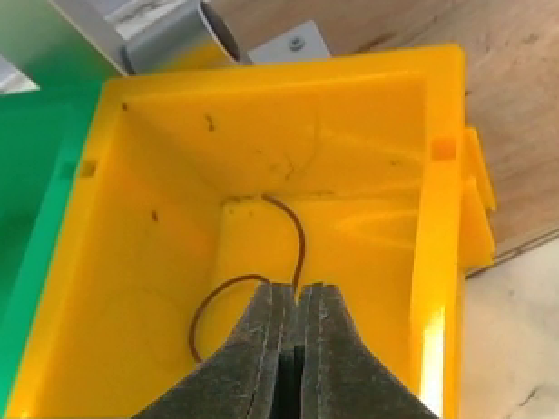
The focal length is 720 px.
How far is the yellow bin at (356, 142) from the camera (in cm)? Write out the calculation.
Real size ≈ 13.0 cm
Opposite edges: (60, 233), (490, 233)
Size in pixels = 490 - 60 = 430 px
Distance from the camera = focal length * real size / size in pixels = 720 * 13.0 / 430 = 21.8 cm
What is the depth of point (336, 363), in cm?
9.8
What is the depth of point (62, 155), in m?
0.23
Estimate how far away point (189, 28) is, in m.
0.27
